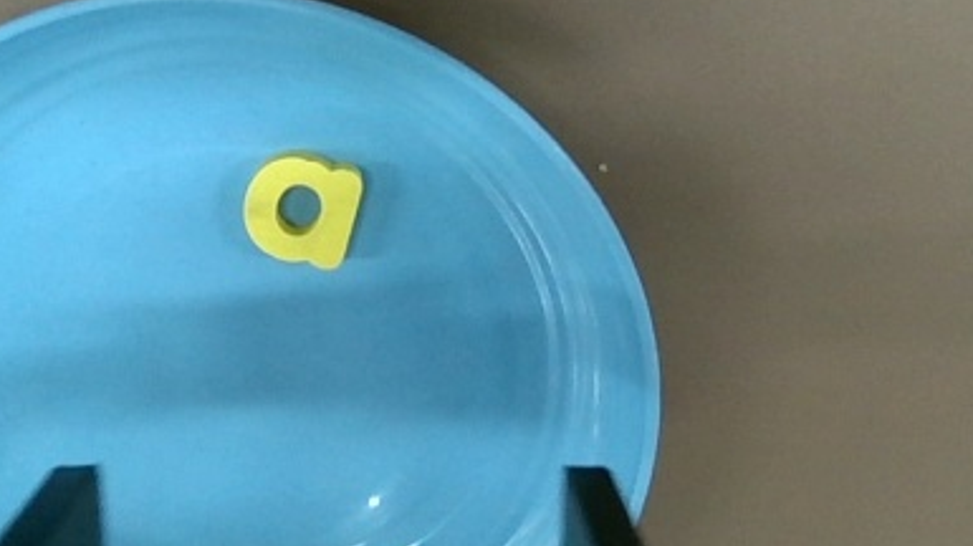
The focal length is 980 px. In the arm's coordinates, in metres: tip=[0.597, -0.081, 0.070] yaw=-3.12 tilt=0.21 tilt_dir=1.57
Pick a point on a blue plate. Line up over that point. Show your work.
Blue plate: at (29, 284)
Going straight down, the gripper lands at: (351, 304)
Offset right in the image: about -0.077 m
Offset up in the image: about 0.007 m
Image right, in the arm's axes = (cos(yaw), sin(yaw)) = (cos(-3.12), sin(-3.12)) = (-1.000, -0.022)
Image up, in the arm's axes = (-sin(yaw), cos(yaw)) = (0.022, -1.000)
Move = offset right * image right + offset up * image up = -0.077 * (-1.000, -0.022) + 0.007 * (0.022, -1.000) = (0.077, -0.005) m
Target = tip + move = (0.597, -0.081) + (0.077, -0.005) = (0.674, -0.086) m
Distance to move = sqrt(0.077^2 + (-0.005)^2) = 0.077 m
Lined up before moving (within 0.02 m)? 0.077 >= 0.02, so no
